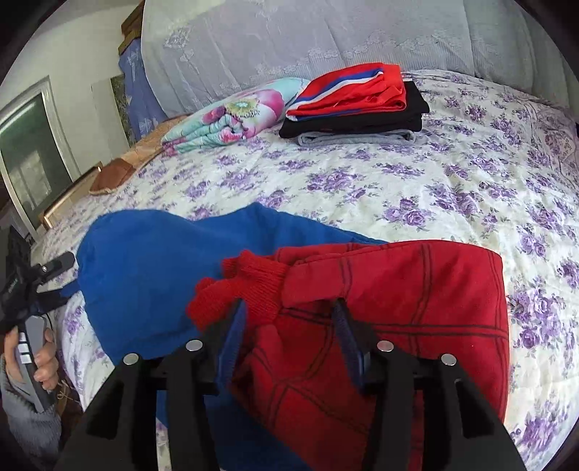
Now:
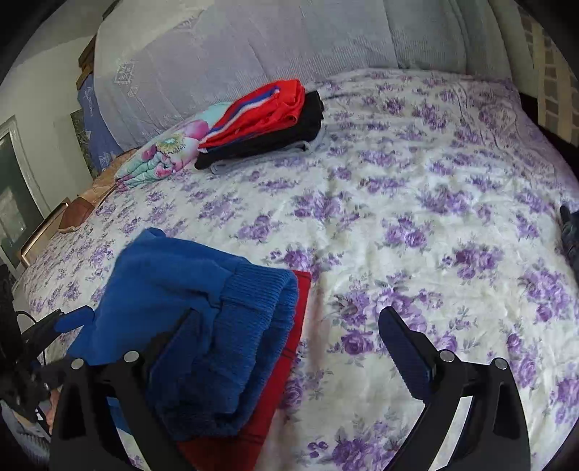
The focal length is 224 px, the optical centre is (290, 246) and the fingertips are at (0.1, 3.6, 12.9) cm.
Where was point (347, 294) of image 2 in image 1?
[515, 294]
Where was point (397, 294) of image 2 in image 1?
[541, 296]
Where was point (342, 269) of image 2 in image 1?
[504, 270]
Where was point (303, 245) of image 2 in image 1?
[462, 240]
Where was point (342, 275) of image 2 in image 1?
[505, 275]
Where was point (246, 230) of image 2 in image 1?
[395, 213]
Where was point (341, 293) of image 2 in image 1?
[510, 293]
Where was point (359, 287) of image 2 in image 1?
[520, 288]
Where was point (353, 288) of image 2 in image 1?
[516, 288]
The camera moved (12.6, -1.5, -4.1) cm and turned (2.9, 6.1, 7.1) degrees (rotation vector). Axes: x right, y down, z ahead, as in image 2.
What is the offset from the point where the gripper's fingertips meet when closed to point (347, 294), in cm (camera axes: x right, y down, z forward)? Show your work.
Same point in image 1: (515, 294)
Lens distortion: too large to triangulate
Depth by eye ≈ 16.3 cm
Right of the camera ≈ 4.3 cm
Down from the camera ≈ 3.6 cm
Offset = (right, down, depth) - fingertips = (4.3, 3.6, 16.3) - (0.1, 3.6, 12.9) = (4.2, 0.0, 3.4) cm
Between the fingers? no
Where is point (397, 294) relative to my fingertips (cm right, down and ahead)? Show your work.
Same point in image 1: (541, 296)
Lens distortion: too large to triangulate
Depth by eye ≈ 15.0 cm
Right of the camera ≈ 7.9 cm
Down from the camera ≈ 3.6 cm
Offset = (right, down, depth) - fingertips = (7.9, 3.6, 15.0) - (0.1, 3.6, 12.9) = (7.8, 0.0, 2.1) cm
Between the fingers? no
